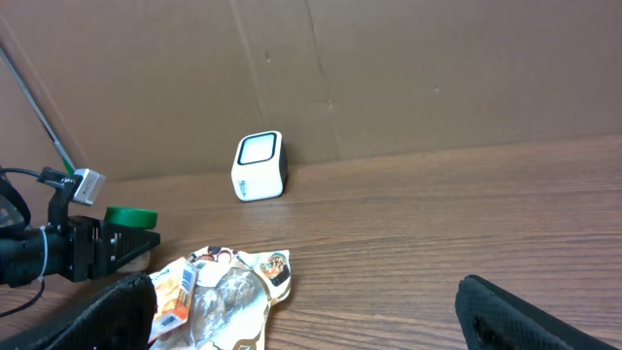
So how far is the point at (x=295, y=142) from the point at (x=175, y=183), in cm? Answer in a sentence.
Answer: As the crow flies, the point at (x=295, y=142) to the point at (x=175, y=183) is 31.8 cm.
The point at (x=365, y=295) is how far from the camera, in cm? Answer in a sentence.
Answer: In this image, the depth of the point at (x=365, y=295) is roughly 32.2 cm.
Tell me whether the point at (x=295, y=142) is closer to the camera than the point at (x=299, y=199). (Y/N)
Answer: N.
Estimate how far from the lens the point at (x=175, y=183) is. Give it in cm. Answer in a sentence.
Answer: The distance between the lens and the point at (x=175, y=183) is 75.4 cm.
